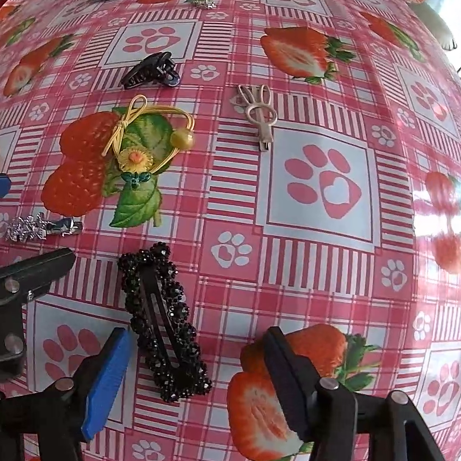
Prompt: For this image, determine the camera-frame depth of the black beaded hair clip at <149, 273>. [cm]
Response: 12 cm

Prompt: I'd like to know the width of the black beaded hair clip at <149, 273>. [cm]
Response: 3 cm

